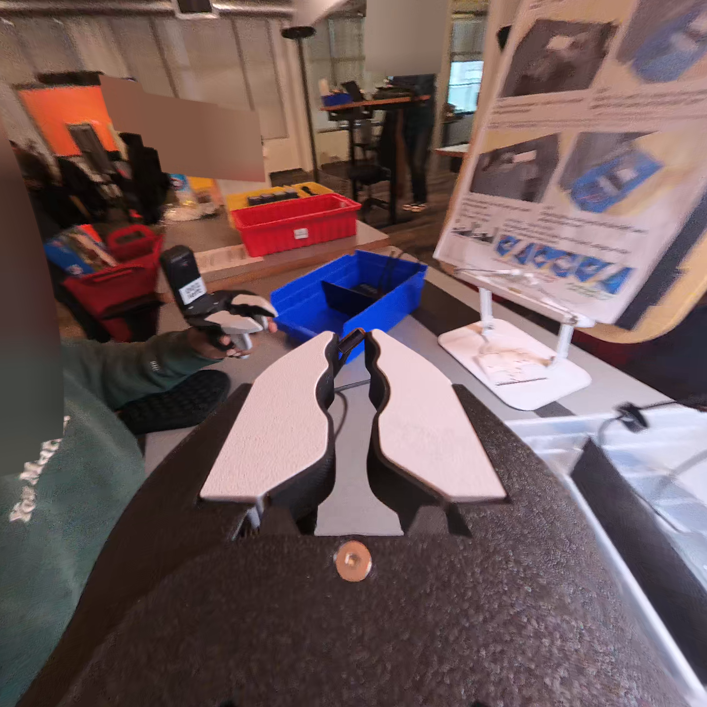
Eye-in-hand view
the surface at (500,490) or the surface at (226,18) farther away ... the surface at (226,18)
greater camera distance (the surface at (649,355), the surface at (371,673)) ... the surface at (649,355)
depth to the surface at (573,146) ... 36 cm
